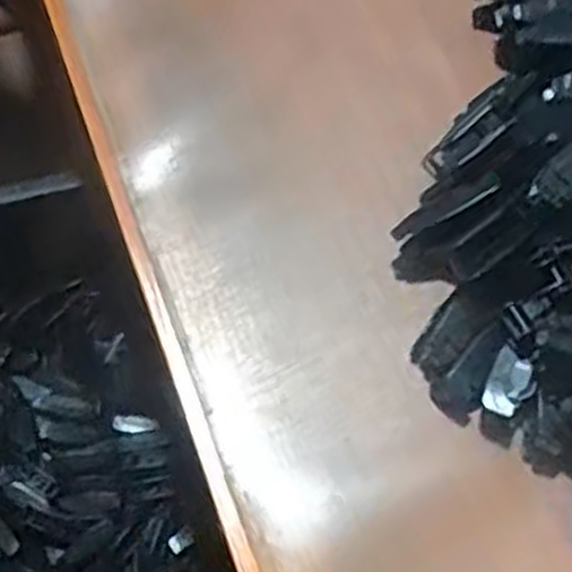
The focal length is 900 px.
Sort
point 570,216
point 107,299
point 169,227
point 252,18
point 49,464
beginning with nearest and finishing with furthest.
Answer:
point 570,216 → point 169,227 → point 252,18 → point 49,464 → point 107,299

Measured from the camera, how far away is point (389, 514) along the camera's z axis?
0.360 m

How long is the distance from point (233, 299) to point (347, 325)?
0.051 metres

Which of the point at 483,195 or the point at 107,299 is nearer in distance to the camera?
the point at 483,195

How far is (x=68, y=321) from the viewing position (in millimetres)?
860

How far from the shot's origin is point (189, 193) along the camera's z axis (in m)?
0.426

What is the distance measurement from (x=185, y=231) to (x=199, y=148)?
1.86 inches

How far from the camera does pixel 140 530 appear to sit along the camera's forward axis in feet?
2.459

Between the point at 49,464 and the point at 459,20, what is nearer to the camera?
the point at 459,20

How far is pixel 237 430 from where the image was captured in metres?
0.371

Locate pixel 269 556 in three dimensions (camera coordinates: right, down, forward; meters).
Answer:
(-0.006, 0.106, 0.351)

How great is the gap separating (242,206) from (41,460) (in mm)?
447

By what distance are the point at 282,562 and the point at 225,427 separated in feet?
0.191

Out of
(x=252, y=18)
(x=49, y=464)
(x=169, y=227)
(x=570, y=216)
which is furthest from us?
(x=49, y=464)

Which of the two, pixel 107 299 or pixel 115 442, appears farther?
pixel 107 299

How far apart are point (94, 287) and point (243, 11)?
0.452 meters

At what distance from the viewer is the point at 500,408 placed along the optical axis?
36.3 centimetres

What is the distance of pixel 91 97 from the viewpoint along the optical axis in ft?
1.444

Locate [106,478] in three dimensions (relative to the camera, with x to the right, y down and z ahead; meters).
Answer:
(-0.157, 0.169, 0.774)

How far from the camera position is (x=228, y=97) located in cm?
45.0

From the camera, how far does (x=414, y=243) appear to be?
15.49 inches

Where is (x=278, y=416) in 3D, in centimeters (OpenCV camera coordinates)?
(-0.3, 5.5, 37.6)

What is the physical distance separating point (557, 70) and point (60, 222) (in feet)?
1.666
